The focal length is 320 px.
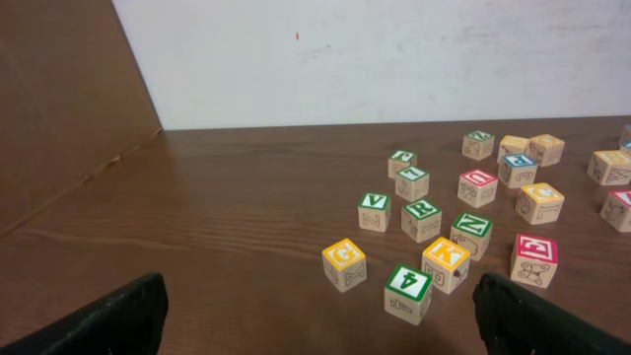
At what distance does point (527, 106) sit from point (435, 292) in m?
0.427

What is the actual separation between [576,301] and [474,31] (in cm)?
41.2

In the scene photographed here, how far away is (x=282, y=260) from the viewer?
0.336m

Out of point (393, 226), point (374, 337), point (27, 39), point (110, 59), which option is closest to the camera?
point (374, 337)

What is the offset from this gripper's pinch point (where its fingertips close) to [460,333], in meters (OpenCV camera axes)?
(0.111, 0.087, 0.150)

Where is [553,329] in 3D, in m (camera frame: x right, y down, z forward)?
(0.048, 0.031, 0.065)

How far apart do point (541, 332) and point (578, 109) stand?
615 millimetres

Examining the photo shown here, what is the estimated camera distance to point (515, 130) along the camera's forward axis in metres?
0.517

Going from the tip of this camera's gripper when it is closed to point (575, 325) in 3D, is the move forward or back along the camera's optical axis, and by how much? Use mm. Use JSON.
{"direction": "back", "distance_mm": 32}

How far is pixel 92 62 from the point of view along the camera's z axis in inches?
22.49

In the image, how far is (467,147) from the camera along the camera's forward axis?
1.511 ft

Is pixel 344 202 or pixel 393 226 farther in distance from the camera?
pixel 344 202

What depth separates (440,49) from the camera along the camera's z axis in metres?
0.524

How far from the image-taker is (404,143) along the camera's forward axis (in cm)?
52.8

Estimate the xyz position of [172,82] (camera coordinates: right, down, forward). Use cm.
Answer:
(-30.6, -20.0, 66.8)

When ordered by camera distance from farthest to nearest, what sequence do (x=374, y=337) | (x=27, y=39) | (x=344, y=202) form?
(x=27, y=39), (x=344, y=202), (x=374, y=337)

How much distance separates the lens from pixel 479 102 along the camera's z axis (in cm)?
55.4

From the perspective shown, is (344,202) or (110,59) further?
(110,59)

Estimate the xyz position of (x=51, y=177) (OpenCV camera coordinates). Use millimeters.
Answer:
(-430, -1, 512)

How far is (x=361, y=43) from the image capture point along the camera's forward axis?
54.6 cm

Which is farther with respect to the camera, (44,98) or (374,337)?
(44,98)

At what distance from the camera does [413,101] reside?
57.8 centimetres

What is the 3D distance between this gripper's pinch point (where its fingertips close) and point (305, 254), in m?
0.248

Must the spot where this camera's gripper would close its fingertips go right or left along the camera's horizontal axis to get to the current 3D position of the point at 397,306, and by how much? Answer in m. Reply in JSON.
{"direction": "right", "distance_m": 0.065}

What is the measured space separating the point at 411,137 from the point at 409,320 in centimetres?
35.0

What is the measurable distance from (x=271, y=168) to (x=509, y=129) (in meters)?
0.394

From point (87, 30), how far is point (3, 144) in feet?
0.797
